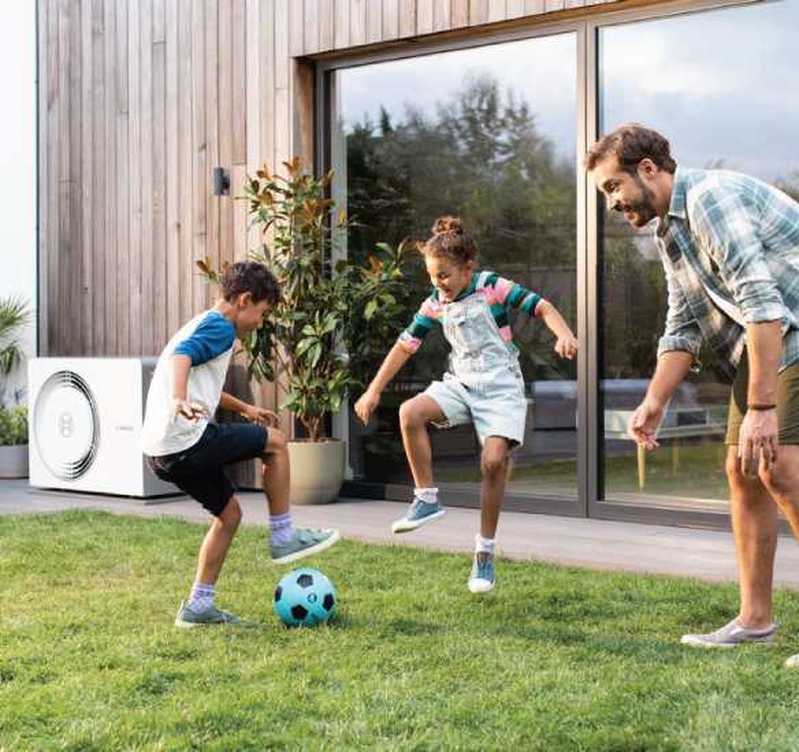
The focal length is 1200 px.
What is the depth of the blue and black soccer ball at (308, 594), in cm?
393.9
